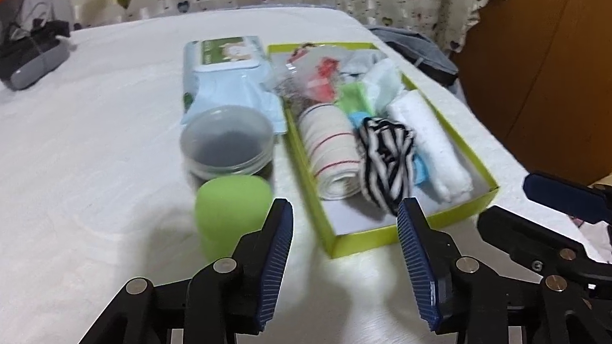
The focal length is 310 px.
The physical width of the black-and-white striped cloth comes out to 3.8 cm.
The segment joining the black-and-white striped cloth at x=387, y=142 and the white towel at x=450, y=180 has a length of 7.1 cm.
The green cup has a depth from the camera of 16.0 cm.
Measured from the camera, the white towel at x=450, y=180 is 24.0 cm away.
